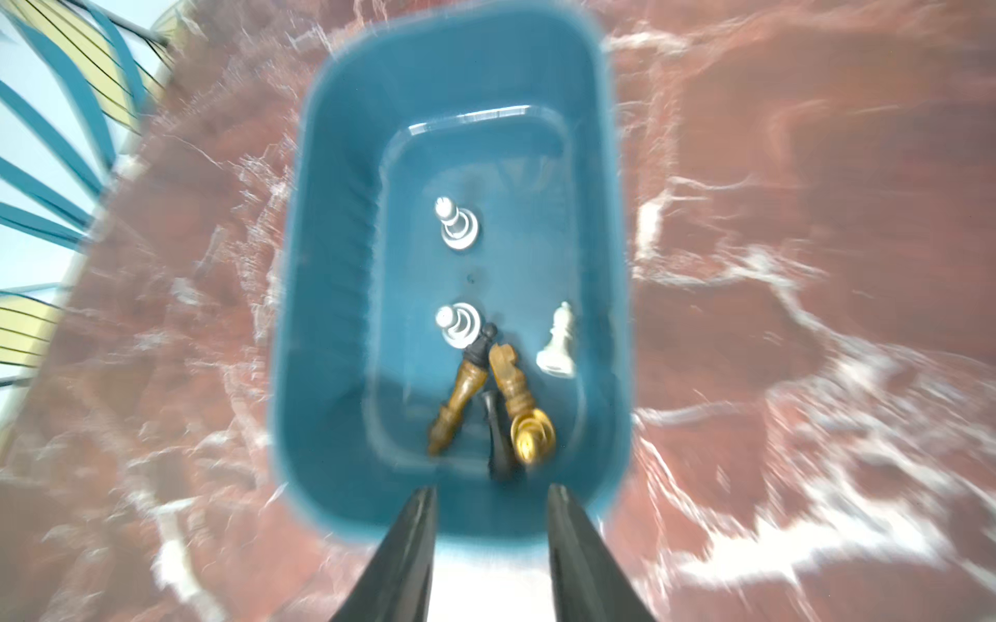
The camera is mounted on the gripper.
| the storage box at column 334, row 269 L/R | left |
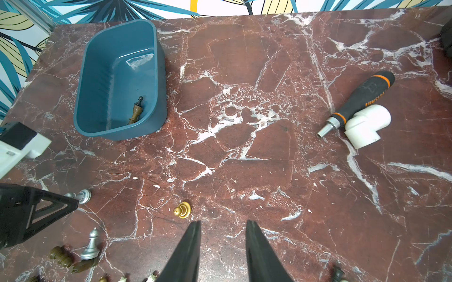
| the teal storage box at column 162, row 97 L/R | left |
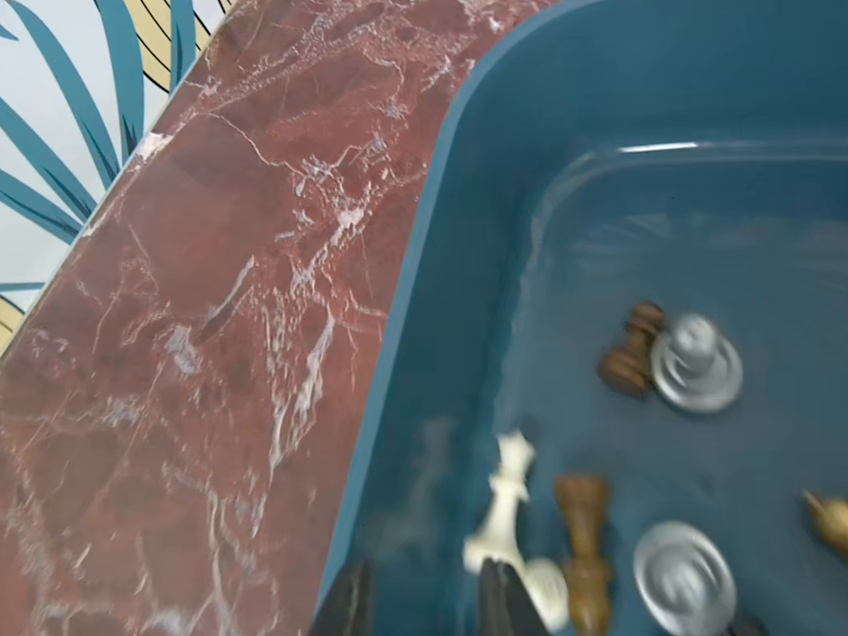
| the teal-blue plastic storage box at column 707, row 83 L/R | right |
